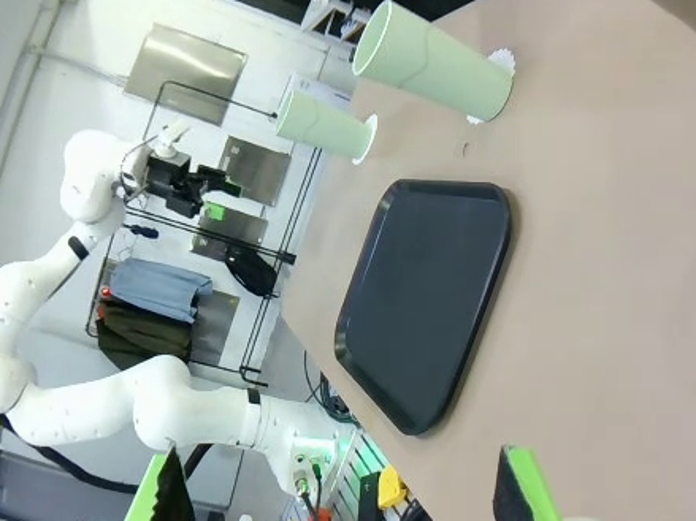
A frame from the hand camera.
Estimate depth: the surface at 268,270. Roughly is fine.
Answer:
431 cm or so.
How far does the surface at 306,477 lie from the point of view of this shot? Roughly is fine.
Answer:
I'd estimate 102 cm.
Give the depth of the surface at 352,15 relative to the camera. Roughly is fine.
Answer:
I'd say 314 cm.
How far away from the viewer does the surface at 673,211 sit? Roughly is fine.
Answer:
About 34 cm.
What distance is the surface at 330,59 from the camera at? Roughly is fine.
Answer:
444 cm, roughly.
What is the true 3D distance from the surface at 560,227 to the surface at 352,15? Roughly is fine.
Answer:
Best guess: 303 cm.
